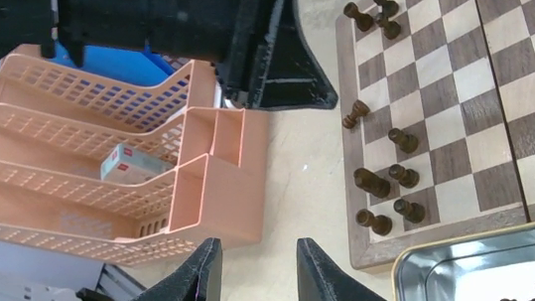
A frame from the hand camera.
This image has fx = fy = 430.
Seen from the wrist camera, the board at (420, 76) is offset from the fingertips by 13.8 cm right.
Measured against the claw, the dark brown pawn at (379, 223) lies right.
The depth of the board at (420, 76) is 37.4 cm.
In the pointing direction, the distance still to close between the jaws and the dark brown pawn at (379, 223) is 12.3 cm.
